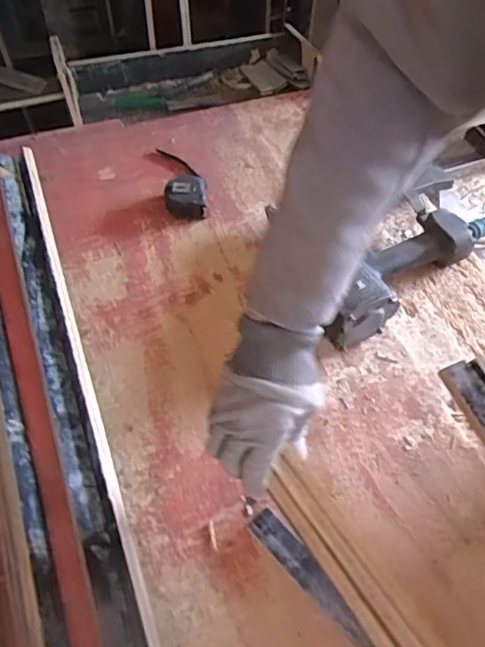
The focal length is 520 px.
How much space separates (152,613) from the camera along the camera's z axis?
49.1 centimetres

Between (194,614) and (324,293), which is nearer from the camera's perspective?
(324,293)

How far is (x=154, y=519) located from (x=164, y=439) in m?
0.082

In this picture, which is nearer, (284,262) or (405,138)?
(405,138)

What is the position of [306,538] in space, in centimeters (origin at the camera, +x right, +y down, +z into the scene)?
(5.6, 18.4, 45.8)

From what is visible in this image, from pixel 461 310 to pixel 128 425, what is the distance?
1.465ft

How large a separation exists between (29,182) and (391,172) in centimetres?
56.1

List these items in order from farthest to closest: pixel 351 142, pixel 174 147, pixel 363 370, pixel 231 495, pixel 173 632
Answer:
1. pixel 174 147
2. pixel 363 370
3. pixel 231 495
4. pixel 173 632
5. pixel 351 142

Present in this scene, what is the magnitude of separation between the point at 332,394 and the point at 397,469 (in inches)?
4.21

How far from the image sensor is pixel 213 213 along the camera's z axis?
75.9 cm

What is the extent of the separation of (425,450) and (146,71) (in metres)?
0.808

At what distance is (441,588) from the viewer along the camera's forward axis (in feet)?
1.654

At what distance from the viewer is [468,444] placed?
579mm

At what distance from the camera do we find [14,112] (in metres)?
1.054

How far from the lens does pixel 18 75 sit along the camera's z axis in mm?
1030

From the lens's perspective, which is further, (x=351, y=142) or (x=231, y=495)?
(x=231, y=495)

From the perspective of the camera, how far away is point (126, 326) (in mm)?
653

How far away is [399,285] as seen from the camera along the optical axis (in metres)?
0.688

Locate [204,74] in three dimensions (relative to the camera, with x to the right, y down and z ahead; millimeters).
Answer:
(-73, -485, 989)

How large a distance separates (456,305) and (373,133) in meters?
0.392

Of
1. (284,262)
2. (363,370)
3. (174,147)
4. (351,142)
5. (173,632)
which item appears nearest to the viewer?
(351,142)

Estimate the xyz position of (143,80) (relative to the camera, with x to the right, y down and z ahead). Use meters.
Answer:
(-0.183, -0.455, 0.957)

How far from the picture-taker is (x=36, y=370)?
0.596m
